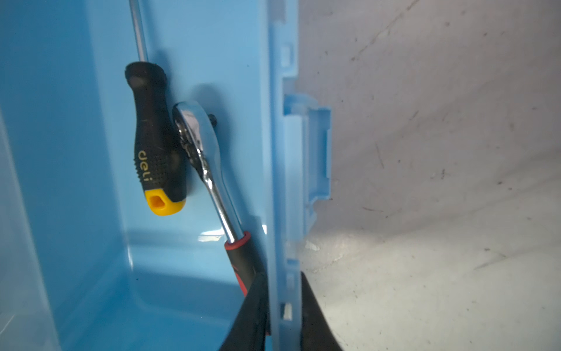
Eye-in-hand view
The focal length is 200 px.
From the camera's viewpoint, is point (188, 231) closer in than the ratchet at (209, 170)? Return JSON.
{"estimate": false}

